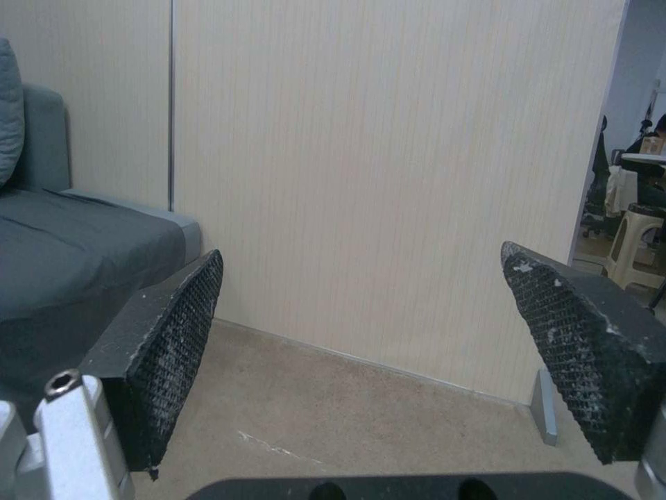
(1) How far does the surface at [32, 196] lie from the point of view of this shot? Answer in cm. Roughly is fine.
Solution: 105 cm
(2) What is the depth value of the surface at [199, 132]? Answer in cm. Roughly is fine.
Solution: 110 cm
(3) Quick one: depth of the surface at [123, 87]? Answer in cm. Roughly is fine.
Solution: 113 cm
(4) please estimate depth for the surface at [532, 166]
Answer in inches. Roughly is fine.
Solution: 36 in
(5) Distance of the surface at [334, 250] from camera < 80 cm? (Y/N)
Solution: N
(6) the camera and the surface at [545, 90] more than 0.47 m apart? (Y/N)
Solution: Y
